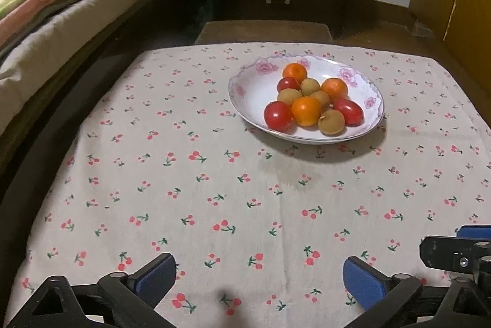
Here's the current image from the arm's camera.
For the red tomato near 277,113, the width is 0.030 meters.
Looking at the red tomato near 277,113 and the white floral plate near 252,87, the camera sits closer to the red tomato.
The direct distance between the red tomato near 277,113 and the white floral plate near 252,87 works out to 0.082 meters.
